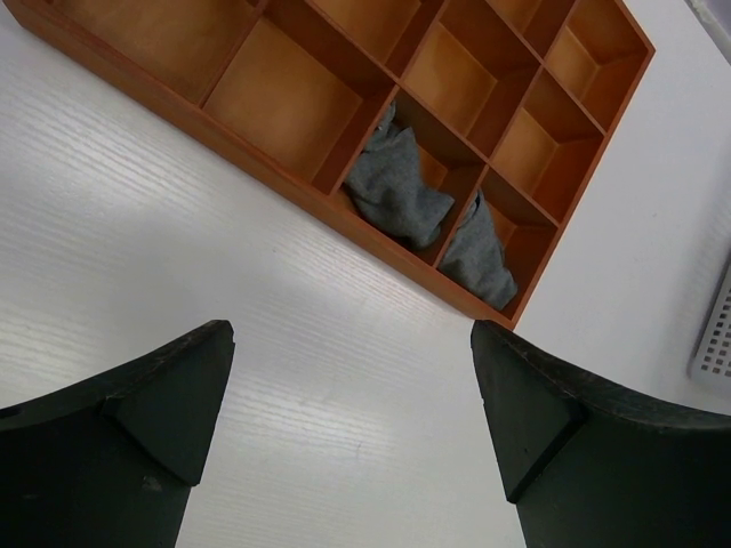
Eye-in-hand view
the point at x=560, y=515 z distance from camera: 9 centimeters
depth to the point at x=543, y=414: 9 centimeters
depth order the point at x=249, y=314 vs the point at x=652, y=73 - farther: the point at x=652, y=73
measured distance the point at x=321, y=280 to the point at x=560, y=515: 24 centimeters
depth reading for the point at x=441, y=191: 33 centimeters
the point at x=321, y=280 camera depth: 31 centimeters
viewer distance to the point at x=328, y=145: 30 centimeters
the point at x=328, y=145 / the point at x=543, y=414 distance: 24 centimeters
